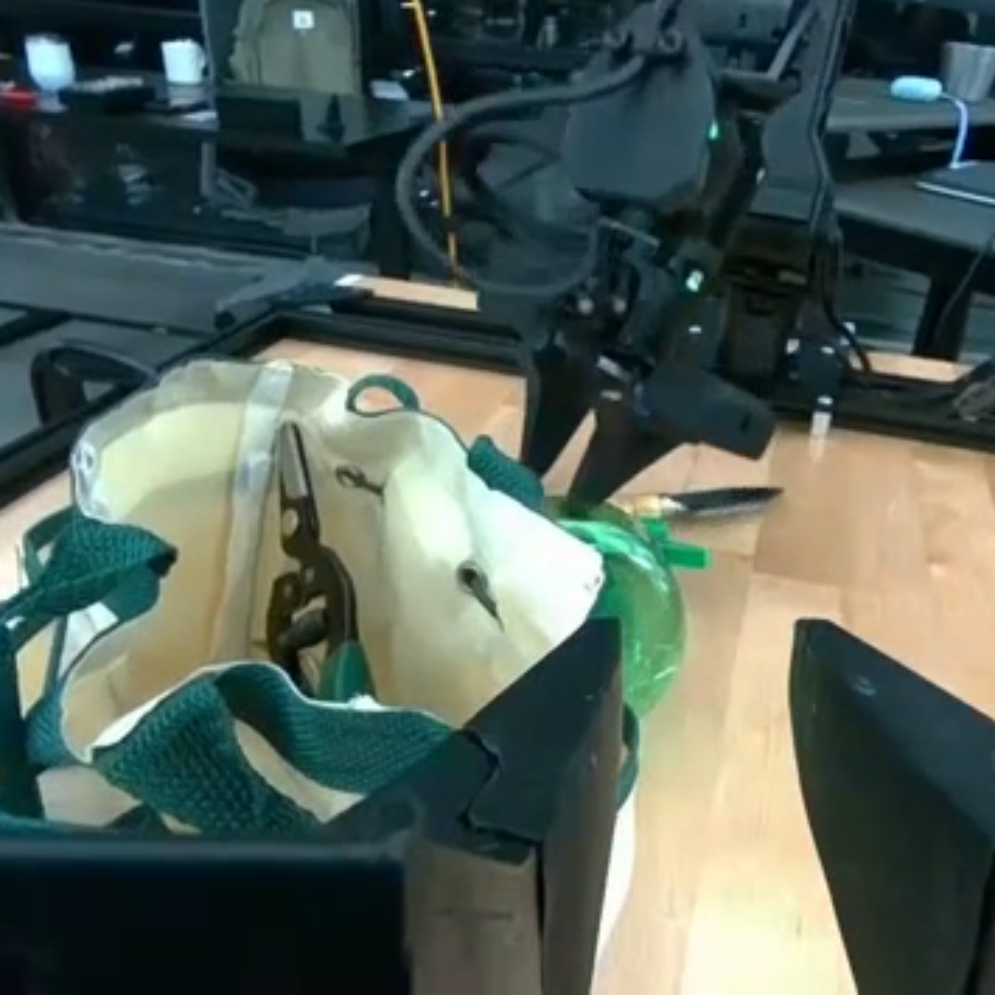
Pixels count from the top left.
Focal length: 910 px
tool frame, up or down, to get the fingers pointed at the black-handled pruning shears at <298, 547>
Down.
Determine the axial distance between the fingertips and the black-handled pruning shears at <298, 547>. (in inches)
7.0 inches.
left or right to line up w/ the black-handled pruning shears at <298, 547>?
Left.
